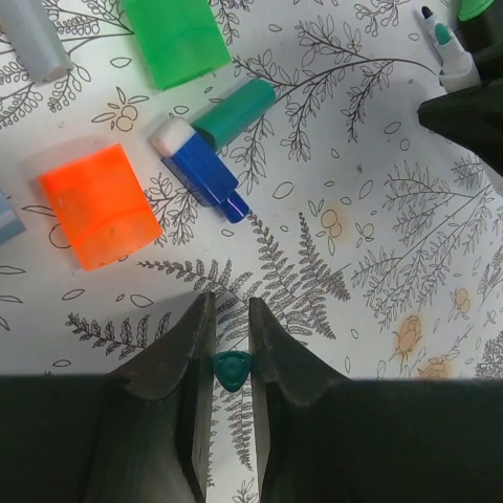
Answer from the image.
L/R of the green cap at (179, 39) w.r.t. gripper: left
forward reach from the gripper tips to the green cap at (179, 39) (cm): 4.9
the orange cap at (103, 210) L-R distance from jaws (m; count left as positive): 0.037
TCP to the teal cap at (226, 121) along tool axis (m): 0.041
